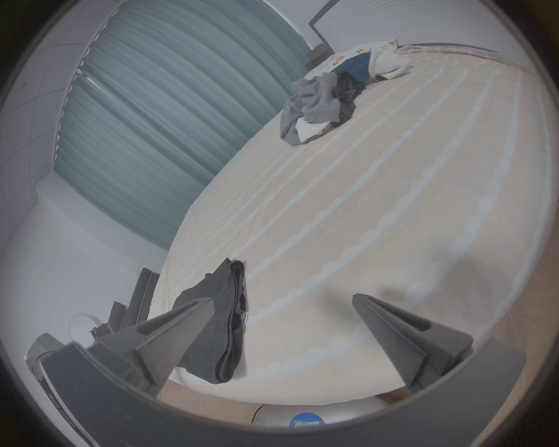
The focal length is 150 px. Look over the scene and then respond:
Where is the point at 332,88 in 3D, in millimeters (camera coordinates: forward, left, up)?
(302, -141, 360)

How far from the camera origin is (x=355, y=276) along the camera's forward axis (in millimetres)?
143

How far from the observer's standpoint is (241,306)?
0.720 ft

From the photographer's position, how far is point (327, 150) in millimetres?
299

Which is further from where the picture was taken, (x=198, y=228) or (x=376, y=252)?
(x=198, y=228)

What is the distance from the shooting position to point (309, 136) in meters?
0.355

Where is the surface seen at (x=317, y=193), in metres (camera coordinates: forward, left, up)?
(0.250, -0.065, 0.052)

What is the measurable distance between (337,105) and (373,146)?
0.172 metres

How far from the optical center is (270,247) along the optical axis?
0.259 m

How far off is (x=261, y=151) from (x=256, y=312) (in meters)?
0.651

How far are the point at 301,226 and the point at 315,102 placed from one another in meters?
0.311

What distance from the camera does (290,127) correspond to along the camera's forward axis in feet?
1.389

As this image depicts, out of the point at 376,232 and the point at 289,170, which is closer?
the point at 376,232

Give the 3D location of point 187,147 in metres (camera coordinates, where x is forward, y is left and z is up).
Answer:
(1.338, 0.970, 0.803)

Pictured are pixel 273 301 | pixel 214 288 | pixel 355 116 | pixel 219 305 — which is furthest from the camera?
pixel 355 116

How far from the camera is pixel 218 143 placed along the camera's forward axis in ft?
4.562

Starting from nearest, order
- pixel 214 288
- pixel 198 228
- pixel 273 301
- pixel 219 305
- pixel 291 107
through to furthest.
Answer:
1. pixel 273 301
2. pixel 219 305
3. pixel 214 288
4. pixel 291 107
5. pixel 198 228

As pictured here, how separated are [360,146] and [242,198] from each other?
36.3 cm

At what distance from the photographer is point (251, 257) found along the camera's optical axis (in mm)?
277

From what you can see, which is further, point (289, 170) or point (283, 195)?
point (289, 170)

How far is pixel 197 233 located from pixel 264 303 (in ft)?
1.899

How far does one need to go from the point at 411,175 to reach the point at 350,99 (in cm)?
35.3

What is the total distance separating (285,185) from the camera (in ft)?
1.103
